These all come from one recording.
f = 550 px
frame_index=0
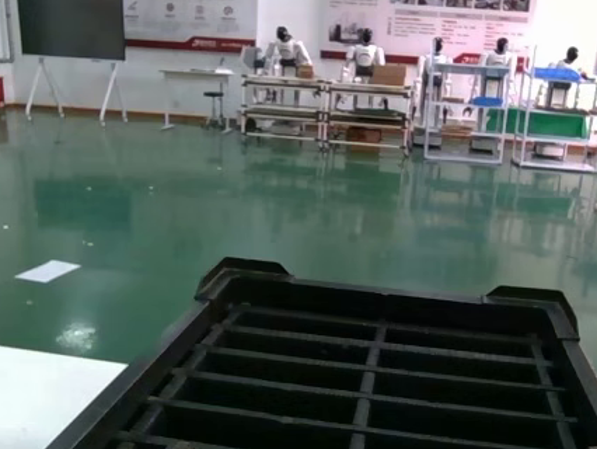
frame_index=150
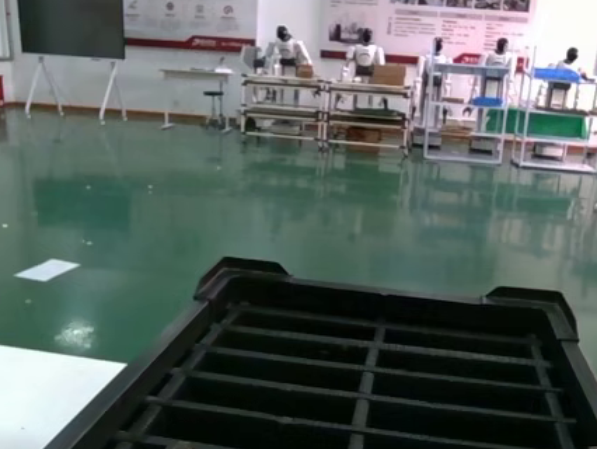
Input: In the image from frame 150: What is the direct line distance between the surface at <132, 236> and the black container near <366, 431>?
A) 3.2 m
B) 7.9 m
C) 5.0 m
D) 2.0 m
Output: A
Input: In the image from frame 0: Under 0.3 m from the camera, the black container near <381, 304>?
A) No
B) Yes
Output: A
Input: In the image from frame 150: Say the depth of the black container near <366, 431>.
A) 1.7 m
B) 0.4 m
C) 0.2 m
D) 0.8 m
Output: B
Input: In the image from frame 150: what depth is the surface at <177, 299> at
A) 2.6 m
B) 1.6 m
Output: A
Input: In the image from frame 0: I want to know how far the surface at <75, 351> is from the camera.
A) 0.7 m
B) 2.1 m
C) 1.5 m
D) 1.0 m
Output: B
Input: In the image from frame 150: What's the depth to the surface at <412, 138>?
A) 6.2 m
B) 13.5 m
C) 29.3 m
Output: A
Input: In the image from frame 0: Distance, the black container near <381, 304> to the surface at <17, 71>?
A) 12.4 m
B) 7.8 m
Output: B
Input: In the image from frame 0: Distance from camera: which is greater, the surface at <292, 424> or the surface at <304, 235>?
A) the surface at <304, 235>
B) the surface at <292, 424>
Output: A
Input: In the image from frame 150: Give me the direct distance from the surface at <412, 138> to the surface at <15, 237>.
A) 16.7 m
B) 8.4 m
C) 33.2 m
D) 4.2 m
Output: D
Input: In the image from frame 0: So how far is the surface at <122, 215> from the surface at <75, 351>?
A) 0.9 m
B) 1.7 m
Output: B
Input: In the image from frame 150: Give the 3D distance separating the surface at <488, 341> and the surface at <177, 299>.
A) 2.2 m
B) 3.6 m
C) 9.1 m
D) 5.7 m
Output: A
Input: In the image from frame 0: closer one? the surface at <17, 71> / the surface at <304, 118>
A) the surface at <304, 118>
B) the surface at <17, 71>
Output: A
